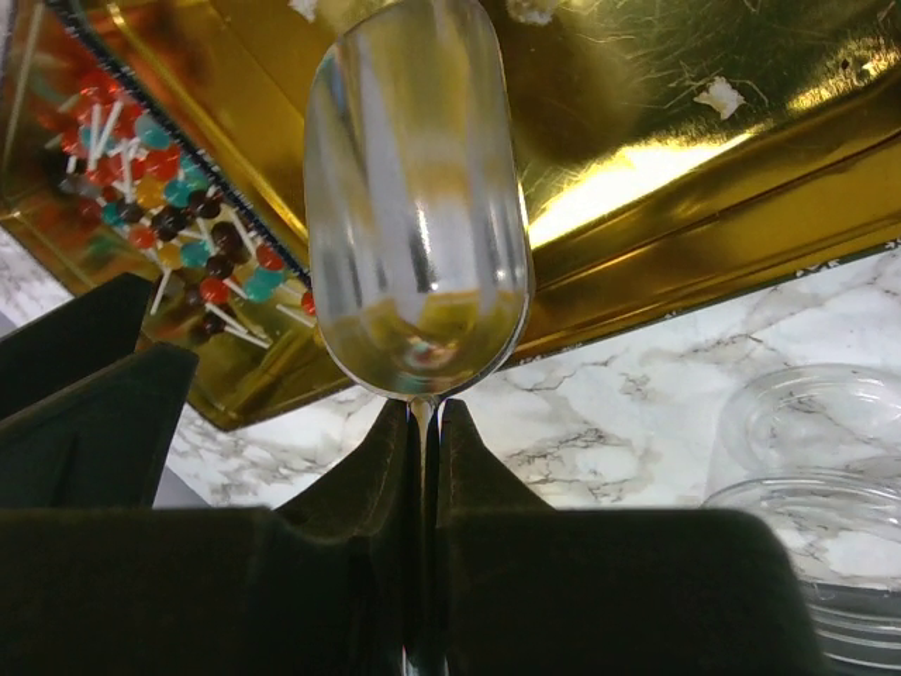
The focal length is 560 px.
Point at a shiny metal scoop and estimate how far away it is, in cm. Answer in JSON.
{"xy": [420, 211], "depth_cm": 13.3}
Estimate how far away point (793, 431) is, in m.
0.217
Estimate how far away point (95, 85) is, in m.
0.242
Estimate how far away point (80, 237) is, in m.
0.304
